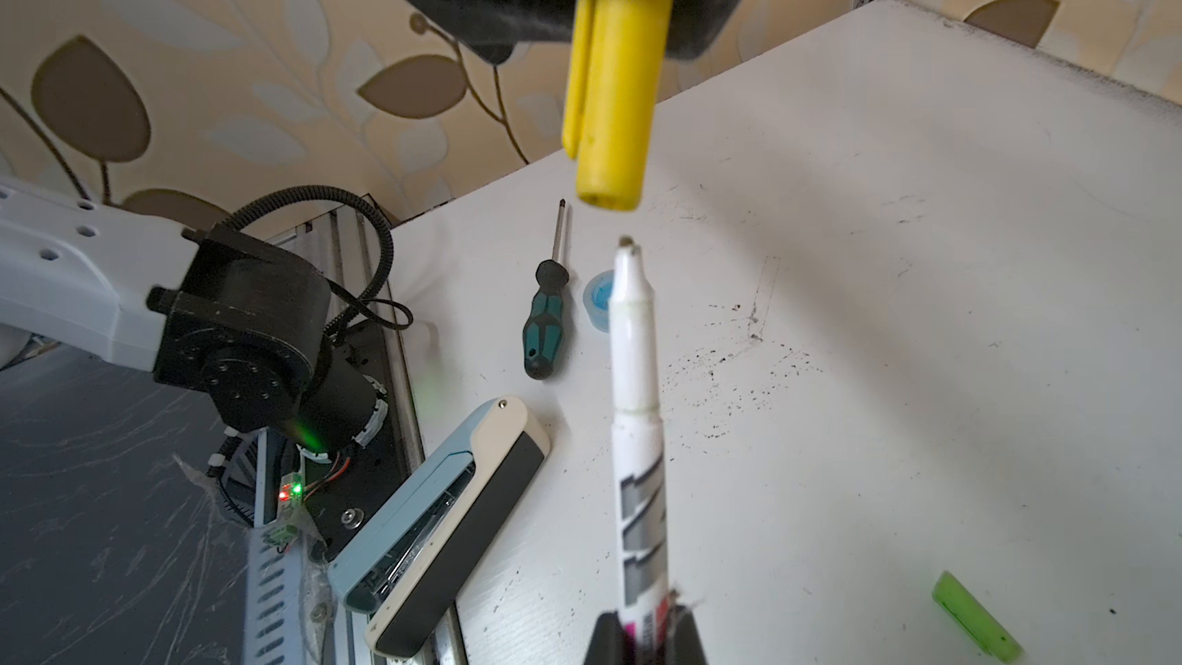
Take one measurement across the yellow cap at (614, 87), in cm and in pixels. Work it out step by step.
True size ≈ 1.5 cm
Edge pixels: (568, 80), (656, 95)
Size in pixels = √((656 - 568)² + (95 - 80)²) = 89 px
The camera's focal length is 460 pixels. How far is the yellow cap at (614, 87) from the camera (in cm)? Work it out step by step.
Depth = focal length × true size / size in pixels = 460 × 1.5 / 89 = 7.8 cm
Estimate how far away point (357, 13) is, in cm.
44.4
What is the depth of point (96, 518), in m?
0.362
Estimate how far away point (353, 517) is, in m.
0.311
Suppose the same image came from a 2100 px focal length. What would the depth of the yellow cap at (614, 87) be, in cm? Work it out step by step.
Depth = focal length × true size / size in pixels = 2100 × 1.5 / 89 = 35.4 cm
